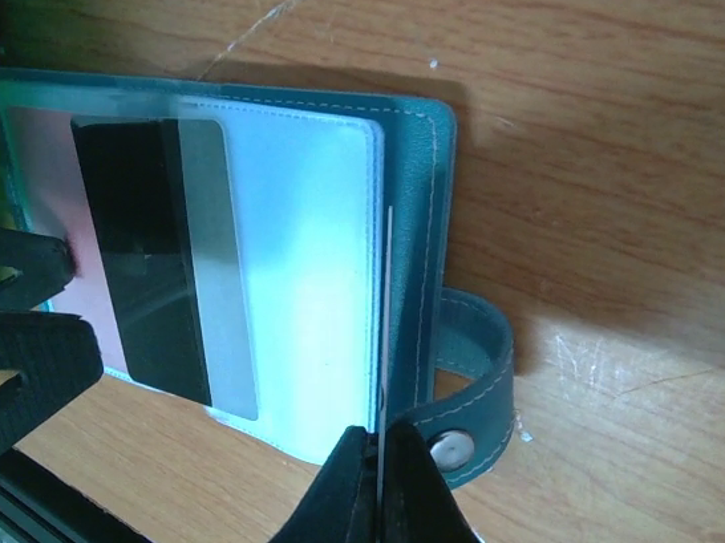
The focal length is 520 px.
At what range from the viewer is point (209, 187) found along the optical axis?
12.7 centimetres

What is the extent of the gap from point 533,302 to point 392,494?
0.061 metres

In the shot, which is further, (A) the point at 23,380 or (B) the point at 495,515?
(B) the point at 495,515

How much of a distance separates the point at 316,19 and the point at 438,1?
0.094ft

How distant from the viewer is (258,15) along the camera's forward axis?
0.396 ft

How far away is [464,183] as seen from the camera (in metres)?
0.111

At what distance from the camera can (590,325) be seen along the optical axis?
4.24 inches

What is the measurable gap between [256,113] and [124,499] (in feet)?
0.677

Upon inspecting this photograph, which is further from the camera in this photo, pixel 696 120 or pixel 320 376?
pixel 320 376

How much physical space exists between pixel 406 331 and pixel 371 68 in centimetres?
5.8

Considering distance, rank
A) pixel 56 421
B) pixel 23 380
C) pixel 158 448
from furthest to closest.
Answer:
pixel 56 421, pixel 158 448, pixel 23 380

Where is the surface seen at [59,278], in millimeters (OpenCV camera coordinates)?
(-96, 2, 166)

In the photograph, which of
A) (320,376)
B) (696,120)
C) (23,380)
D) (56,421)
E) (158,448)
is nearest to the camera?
(696,120)

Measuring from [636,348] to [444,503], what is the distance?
64 mm

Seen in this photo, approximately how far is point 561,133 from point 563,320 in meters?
0.039

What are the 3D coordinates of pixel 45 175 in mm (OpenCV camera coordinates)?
(-97, -29, 160)

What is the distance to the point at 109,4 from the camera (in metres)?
0.141

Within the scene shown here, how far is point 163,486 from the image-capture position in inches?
8.56

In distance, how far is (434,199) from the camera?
0.108m

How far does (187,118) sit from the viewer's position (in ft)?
0.402

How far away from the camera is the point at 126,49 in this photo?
144 mm

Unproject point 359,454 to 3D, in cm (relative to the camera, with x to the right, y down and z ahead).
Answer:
(0.0, 2.7, 7.7)

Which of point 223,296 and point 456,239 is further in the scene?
point 223,296
